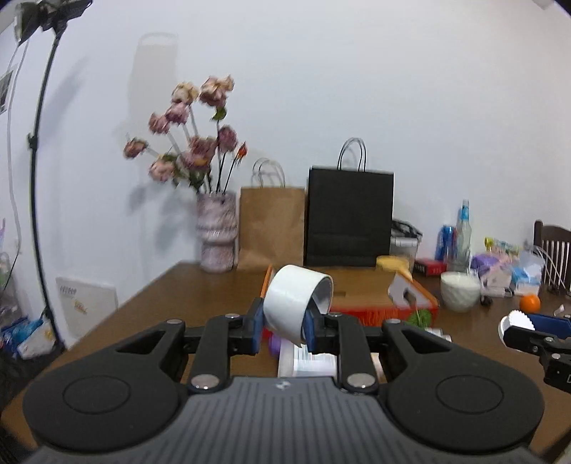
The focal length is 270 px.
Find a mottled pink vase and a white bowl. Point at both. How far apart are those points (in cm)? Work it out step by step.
Mottled pink vase: pixel (217, 208), depth ~ 76.4 cm
White bowl: pixel (460, 290), depth ~ 51.8 cm
Gap in the image plane ~ 64.6 cm
Depth gap = 76.4 - 51.8 = 24.6 cm
Total distance = sqrt(gap in the image plane**2 + depth gap**2) = sqrt(64.6**2 + 24.6**2) = 69.1 cm
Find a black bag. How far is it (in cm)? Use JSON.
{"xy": [349, 203], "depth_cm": 76.4}
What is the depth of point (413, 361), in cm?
6.5
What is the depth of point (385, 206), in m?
0.757
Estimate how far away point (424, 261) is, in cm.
84.7
